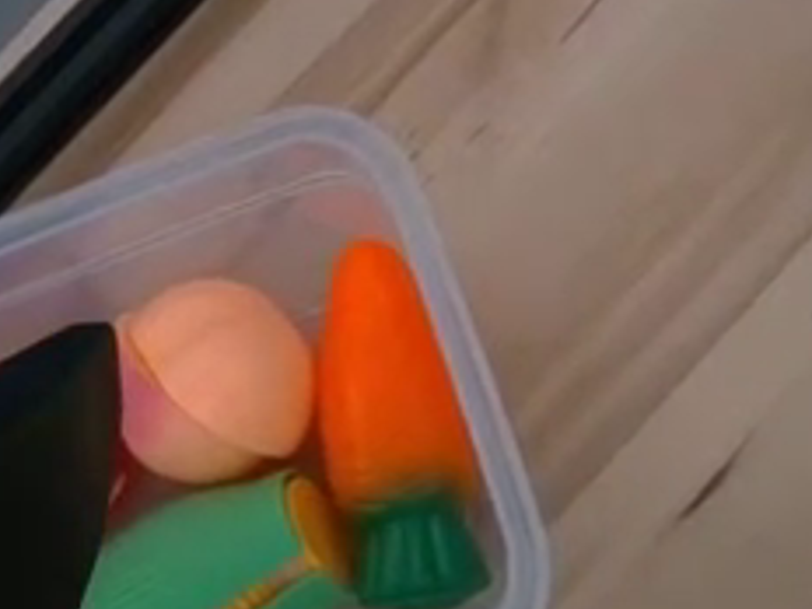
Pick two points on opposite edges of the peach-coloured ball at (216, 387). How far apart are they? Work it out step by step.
Real span ≈ 5.0 cm
Endpoints: (212, 277), (220, 480)
Span in the image = √((220 - 212)² + (480 - 277)²) = 203 px
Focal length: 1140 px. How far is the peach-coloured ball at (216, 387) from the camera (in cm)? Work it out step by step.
Distance = focal length · real span / span in the image = 1140 · 5.0 / 203 = 28.1 cm
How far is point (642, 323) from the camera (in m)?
0.298
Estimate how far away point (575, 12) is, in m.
0.324
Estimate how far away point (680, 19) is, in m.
0.316
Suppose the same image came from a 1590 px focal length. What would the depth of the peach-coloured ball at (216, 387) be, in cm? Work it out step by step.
Distance = focal length · real span / span in the image = 1590 · 5.0 / 203 = 39.2 cm
